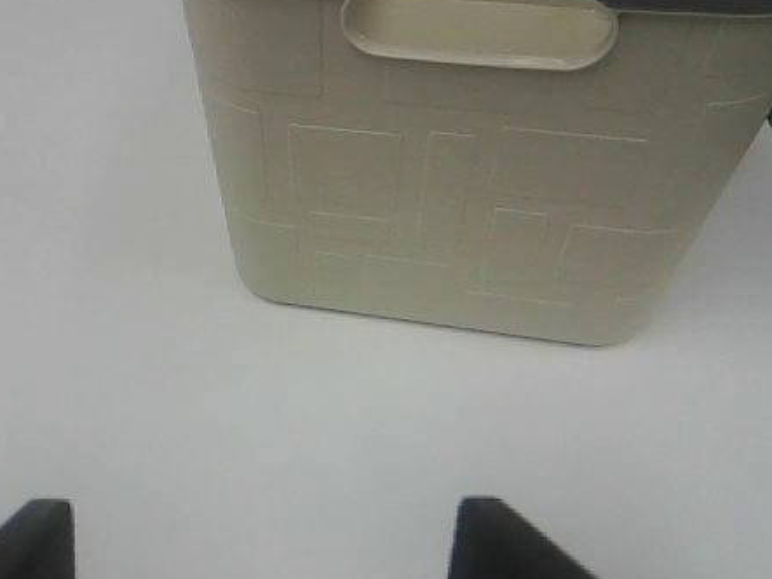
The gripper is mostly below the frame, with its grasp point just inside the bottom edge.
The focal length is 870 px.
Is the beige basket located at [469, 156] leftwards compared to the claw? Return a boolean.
False
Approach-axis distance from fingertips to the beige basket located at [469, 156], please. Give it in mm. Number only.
251
